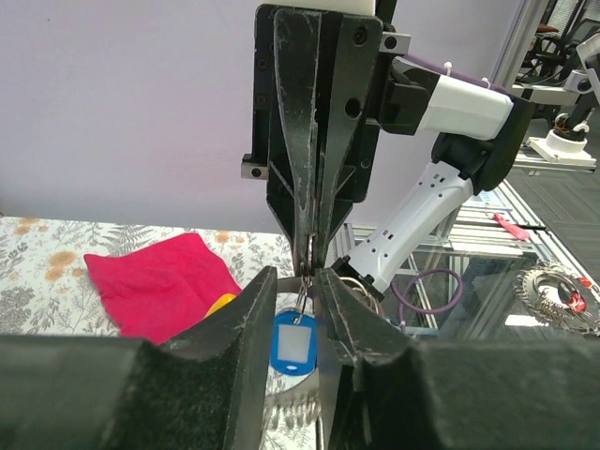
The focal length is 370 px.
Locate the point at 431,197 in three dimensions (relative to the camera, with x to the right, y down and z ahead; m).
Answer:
(0.175, -0.044, 0.492)

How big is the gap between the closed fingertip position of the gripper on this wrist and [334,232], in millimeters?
51

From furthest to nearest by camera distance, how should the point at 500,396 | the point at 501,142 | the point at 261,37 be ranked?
the point at 501,142 → the point at 261,37 → the point at 500,396

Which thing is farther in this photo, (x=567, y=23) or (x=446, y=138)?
(x=567, y=23)

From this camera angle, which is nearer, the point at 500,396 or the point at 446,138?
the point at 500,396

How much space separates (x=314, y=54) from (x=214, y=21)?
533 mm

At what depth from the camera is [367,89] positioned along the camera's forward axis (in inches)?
6.65

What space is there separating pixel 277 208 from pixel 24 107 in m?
0.74

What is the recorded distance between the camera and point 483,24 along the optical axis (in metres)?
0.60

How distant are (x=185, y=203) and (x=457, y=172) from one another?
57.6 cm

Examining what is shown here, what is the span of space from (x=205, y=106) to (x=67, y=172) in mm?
344

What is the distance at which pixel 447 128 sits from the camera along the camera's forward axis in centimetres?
39.9

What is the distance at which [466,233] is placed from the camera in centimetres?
86.7

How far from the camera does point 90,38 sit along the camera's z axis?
61.6cm

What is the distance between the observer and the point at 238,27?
60.7 cm

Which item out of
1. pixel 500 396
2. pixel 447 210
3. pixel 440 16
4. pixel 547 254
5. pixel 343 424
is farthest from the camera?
pixel 547 254

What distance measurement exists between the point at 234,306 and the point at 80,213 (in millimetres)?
879

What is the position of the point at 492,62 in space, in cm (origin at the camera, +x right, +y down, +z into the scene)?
(33.6, -29.5, 63.5)

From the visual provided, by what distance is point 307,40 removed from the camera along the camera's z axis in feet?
0.54

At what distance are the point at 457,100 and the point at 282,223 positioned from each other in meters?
0.29

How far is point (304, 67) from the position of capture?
16.8 cm

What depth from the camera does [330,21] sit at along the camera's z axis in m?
0.17

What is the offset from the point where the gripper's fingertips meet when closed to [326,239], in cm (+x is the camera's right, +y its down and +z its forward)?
(1.4, -1.4, 0.8)

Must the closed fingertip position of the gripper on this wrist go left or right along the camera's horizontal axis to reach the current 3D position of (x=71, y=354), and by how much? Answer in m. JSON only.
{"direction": "left", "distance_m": 0.017}

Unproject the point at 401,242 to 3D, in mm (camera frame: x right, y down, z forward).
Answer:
(134, 17, 491)

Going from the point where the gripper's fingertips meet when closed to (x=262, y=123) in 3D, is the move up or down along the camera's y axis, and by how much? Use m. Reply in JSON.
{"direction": "up", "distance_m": 0.081}

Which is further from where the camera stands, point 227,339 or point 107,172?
point 107,172
